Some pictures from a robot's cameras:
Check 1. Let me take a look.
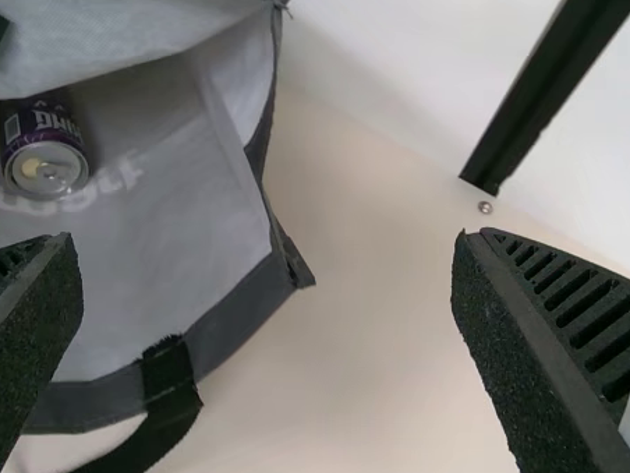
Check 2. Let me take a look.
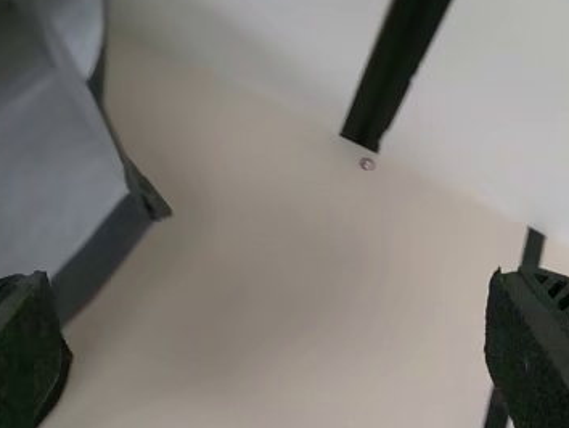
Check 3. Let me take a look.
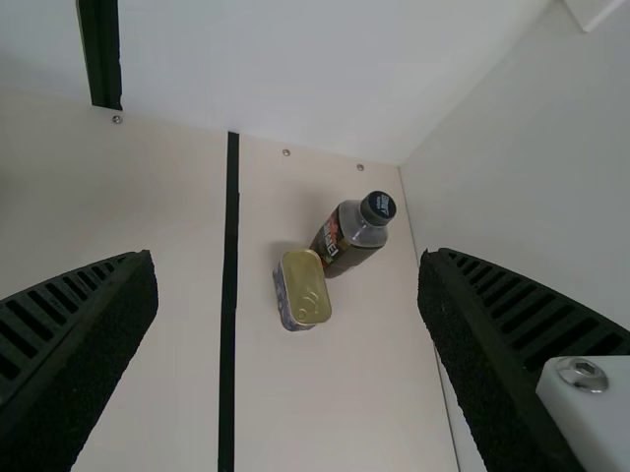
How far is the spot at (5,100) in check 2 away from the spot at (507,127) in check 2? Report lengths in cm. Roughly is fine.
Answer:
38
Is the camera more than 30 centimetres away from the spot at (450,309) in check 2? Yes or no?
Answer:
yes
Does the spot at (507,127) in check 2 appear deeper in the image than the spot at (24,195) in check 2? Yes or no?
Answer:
yes
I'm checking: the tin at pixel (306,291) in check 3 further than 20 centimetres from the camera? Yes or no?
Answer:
yes
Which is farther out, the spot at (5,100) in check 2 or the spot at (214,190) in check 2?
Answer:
spot at (214,190) in check 2
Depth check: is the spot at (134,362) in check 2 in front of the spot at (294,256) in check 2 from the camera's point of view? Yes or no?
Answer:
yes
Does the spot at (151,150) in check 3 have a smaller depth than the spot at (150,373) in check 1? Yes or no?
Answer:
no
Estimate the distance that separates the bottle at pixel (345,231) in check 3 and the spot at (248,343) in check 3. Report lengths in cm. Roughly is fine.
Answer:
18
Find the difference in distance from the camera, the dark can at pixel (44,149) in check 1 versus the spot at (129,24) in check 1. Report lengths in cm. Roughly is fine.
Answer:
14
